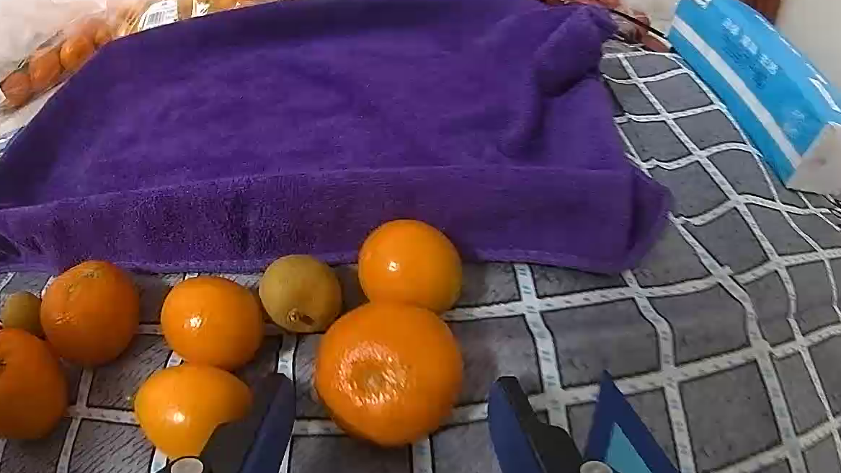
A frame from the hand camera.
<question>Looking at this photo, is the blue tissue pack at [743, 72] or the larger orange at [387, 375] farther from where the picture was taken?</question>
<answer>the blue tissue pack</answer>
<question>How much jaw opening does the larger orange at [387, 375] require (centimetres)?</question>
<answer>Just about 4.0cm.</answer>
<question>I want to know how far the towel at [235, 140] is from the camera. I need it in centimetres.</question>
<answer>Approximately 21.8cm.</answer>
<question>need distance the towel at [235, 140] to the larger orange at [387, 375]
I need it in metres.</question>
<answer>Looks like 0.164m.</answer>
